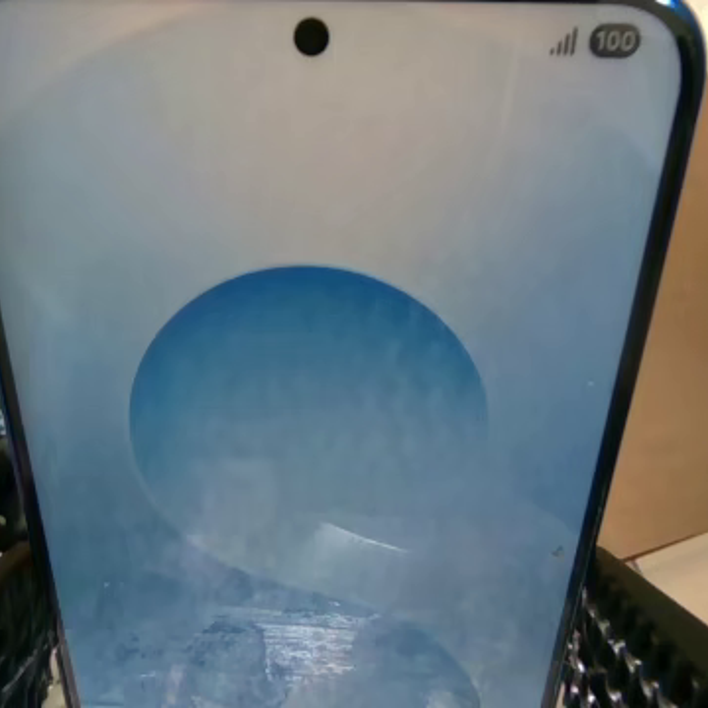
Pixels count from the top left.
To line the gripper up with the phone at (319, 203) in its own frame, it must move 6 cm up.
